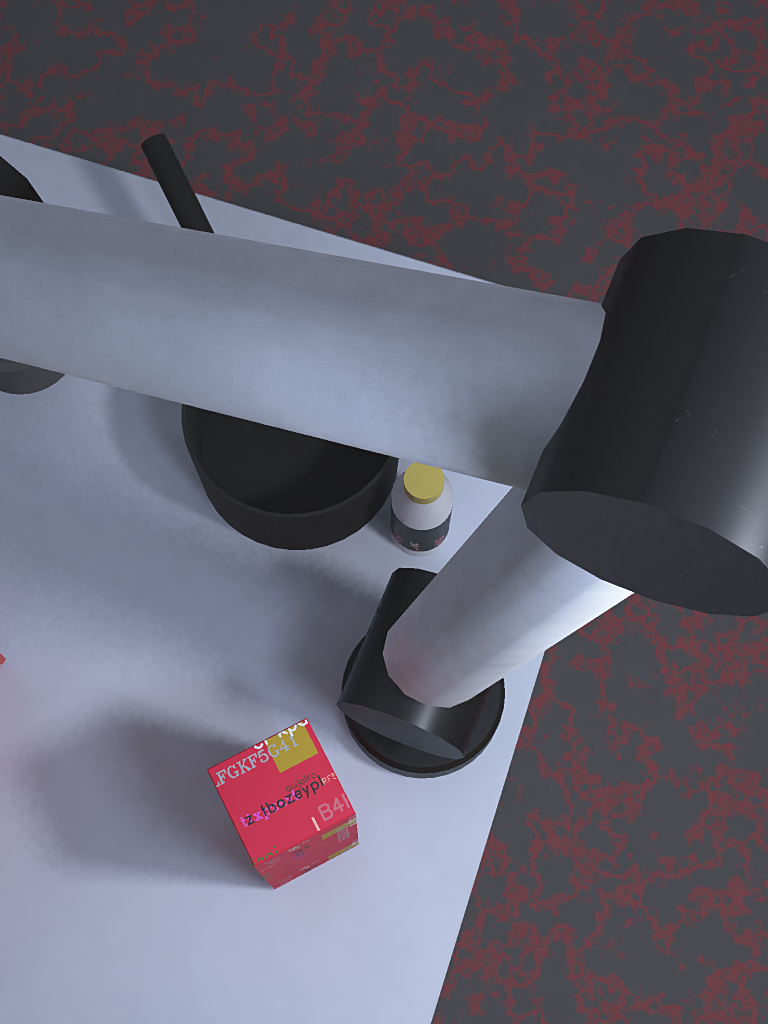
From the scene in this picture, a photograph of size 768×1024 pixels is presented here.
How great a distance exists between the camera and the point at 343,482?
125.2 cm

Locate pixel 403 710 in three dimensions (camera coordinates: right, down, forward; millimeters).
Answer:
(13, 132, 1020)

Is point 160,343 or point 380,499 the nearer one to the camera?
point 160,343

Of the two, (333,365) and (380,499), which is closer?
(333,365)

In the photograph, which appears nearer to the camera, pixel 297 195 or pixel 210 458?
pixel 210 458

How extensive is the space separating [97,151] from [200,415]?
106.7 centimetres

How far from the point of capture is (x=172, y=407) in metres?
1.28

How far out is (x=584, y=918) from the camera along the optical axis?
185.9cm

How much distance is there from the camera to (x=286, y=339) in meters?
0.59

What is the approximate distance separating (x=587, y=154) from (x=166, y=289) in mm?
1657

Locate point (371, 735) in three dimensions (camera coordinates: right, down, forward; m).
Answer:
(-0.009, 0.168, 1.158)

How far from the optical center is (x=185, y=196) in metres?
1.21

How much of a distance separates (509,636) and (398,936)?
1.503 feet

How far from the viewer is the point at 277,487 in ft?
4.10

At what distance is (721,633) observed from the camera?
1.97 m

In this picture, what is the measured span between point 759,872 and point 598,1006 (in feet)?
0.84

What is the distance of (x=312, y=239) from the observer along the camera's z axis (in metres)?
1.32

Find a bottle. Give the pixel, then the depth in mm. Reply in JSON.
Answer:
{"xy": [421, 510], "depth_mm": 1143}
